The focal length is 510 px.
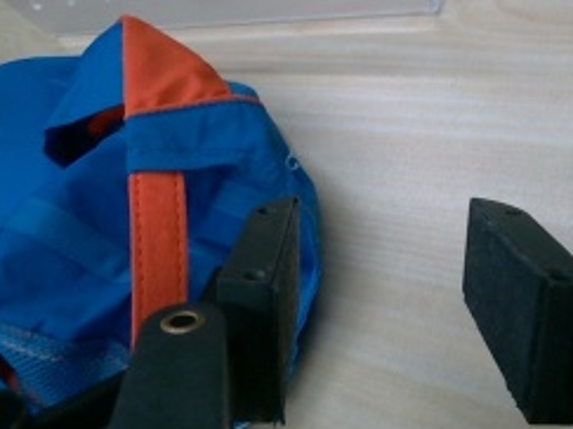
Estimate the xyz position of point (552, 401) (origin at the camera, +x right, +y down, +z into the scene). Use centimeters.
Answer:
(4.0, 2.8, 7.3)

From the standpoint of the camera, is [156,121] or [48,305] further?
[48,305]

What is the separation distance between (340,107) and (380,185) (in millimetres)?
44

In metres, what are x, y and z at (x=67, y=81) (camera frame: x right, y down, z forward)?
(-0.103, -0.063, 0.251)

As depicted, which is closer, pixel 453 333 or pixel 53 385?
pixel 453 333

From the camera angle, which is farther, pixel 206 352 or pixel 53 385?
pixel 53 385

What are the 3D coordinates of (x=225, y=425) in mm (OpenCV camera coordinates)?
(-6, 22, 54)

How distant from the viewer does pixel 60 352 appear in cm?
17.3

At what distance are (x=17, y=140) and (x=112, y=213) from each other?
116 millimetres

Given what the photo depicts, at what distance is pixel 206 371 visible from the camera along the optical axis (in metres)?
0.063

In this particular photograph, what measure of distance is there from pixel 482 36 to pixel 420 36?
0.083ft

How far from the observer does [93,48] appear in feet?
0.745

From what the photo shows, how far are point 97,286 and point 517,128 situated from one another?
0.157 metres

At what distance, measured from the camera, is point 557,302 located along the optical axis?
6.8 centimetres

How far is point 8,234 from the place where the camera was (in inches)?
7.55

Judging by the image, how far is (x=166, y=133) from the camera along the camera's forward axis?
0.156 meters

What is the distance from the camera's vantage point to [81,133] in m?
0.245

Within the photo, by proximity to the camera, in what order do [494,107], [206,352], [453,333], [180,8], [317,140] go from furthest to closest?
[180,8] → [317,140] → [494,107] → [453,333] → [206,352]

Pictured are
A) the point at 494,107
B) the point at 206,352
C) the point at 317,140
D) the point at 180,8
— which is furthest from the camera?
the point at 180,8

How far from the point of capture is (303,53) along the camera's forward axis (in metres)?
0.234

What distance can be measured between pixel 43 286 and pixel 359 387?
0.115m

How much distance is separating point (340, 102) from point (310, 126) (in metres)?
0.016

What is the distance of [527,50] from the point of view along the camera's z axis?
0.172 metres
